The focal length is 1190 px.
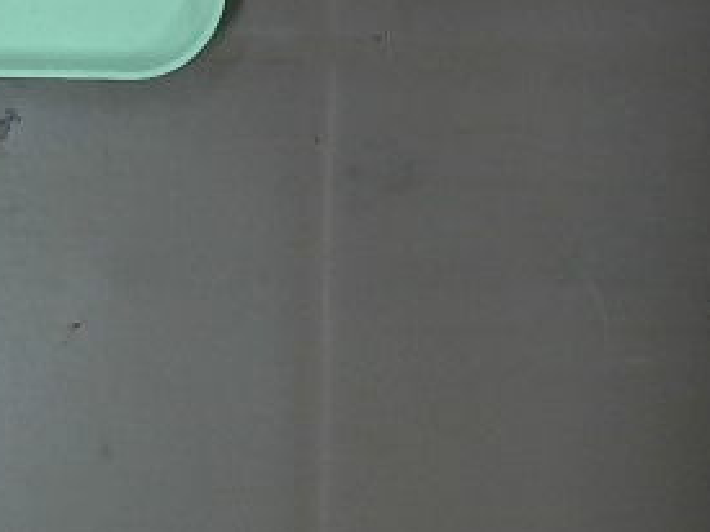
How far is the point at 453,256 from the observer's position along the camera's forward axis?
46.8cm

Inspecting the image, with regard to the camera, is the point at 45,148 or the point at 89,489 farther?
the point at 89,489

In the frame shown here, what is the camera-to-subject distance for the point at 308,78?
0.45 metres

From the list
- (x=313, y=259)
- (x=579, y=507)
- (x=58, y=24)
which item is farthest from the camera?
(x=579, y=507)

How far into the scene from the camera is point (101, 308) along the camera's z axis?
1.525ft

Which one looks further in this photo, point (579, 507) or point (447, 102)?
point (579, 507)

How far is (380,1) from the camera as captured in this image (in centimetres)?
44.3

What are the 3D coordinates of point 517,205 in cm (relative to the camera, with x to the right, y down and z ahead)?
(6.3, -2.4, 46.4)

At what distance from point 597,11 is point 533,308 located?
0.12m

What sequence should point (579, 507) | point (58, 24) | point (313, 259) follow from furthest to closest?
1. point (579, 507)
2. point (313, 259)
3. point (58, 24)

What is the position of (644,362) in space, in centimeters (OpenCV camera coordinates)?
(11.5, 3.8, 48.3)

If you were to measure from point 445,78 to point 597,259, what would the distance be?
0.09m

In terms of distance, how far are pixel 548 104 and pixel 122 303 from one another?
0.596 feet

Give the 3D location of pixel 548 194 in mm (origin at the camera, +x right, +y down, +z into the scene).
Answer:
(75, -28, 464)

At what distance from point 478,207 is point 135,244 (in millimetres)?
134

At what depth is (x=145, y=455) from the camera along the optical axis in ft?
1.57

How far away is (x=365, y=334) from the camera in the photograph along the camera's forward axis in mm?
473

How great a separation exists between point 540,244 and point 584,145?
4.2 cm

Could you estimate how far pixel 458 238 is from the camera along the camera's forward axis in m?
0.47

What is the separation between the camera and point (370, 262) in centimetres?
46.6

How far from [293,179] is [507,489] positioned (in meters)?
0.15

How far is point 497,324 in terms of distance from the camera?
1.559 ft
